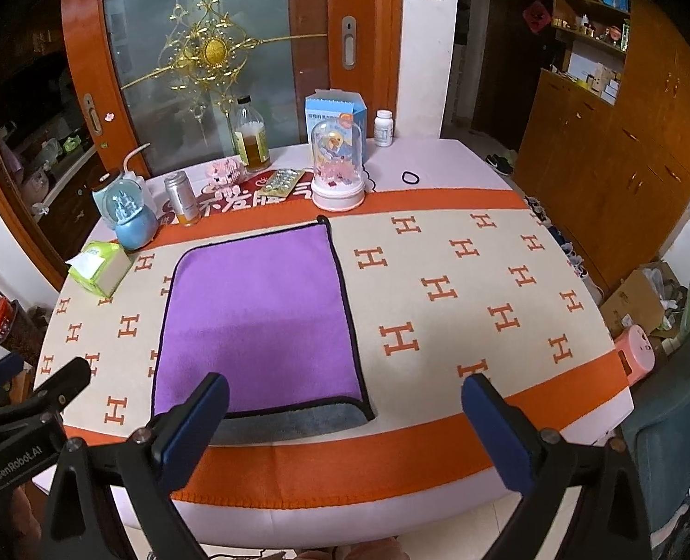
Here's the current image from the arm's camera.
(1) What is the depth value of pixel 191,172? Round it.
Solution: About 27 inches from the camera.
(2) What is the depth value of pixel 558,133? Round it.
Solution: About 53 inches from the camera.
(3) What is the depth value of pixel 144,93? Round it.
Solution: About 21 inches from the camera.
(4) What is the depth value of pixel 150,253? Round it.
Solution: About 19 inches from the camera.
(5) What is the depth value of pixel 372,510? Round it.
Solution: About 9 inches from the camera.
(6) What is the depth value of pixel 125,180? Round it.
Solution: About 17 inches from the camera.
